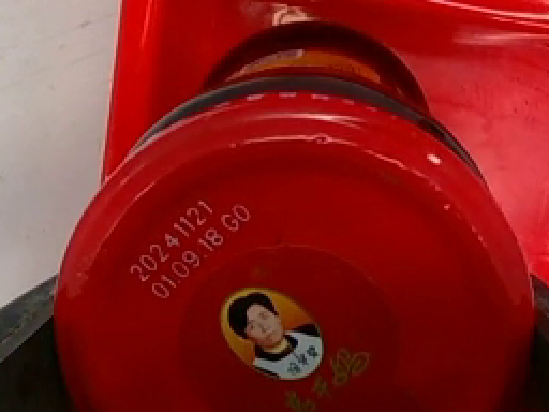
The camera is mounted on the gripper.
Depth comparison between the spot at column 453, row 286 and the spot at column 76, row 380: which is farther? The spot at column 453, row 286
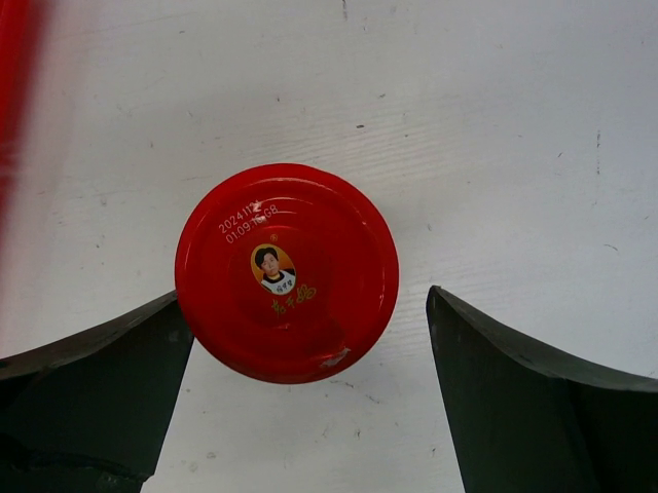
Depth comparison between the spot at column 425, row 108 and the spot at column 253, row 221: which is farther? The spot at column 425, row 108
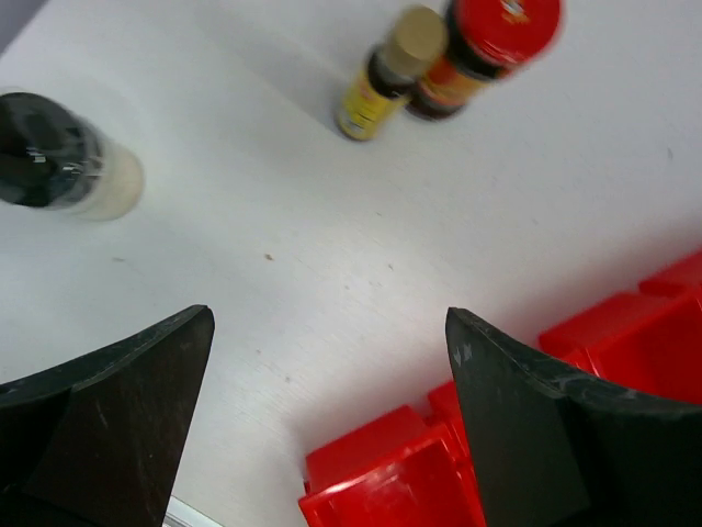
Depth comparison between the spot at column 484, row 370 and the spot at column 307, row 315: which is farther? The spot at column 307, row 315
